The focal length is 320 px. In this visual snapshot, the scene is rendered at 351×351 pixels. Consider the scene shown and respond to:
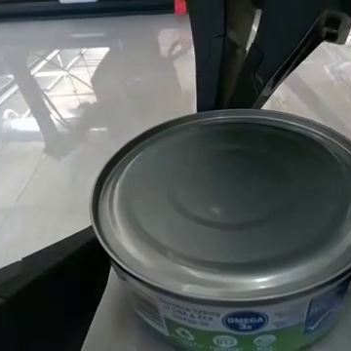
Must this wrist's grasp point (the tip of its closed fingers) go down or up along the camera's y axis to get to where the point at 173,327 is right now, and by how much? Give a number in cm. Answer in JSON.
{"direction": "down", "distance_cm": 2.0}

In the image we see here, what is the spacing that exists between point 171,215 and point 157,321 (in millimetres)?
29

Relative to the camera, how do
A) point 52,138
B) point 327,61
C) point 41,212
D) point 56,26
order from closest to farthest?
point 41,212 → point 52,138 → point 327,61 → point 56,26

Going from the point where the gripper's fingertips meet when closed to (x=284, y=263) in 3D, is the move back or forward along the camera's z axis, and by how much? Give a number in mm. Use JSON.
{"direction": "back", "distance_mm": 35}

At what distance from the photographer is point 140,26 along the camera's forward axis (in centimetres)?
39.9

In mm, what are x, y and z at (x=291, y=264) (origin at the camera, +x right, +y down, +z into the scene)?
(28, 21, 72)

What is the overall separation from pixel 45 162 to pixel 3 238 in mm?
56

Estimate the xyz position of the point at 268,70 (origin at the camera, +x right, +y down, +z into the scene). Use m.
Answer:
(0.035, -0.039, 0.116)

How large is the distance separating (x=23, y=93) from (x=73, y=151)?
113 mm

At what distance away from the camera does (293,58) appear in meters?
0.114

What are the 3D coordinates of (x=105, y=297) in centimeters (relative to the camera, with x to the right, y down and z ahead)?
(-2.5, 4.4, 11.5)

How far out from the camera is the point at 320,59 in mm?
278

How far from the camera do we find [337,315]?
0.280 feet

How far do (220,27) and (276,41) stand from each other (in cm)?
2.3

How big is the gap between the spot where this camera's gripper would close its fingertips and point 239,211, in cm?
2.4

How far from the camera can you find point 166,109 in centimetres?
22.7

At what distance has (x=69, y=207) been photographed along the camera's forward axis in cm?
15.7

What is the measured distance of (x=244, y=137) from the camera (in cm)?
10.6

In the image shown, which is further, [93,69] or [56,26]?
[56,26]

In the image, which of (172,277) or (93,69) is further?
(93,69)

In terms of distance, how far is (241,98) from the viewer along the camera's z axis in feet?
0.412

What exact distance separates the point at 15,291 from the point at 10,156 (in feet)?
0.505

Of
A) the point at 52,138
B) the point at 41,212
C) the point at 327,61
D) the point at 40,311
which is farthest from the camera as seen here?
the point at 327,61

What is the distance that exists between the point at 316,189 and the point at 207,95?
0.180 feet

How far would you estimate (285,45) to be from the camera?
0.109 meters

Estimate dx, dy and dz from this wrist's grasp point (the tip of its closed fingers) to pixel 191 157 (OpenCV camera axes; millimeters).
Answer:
(-16, -26, -5)

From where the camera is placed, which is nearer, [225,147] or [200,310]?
[200,310]
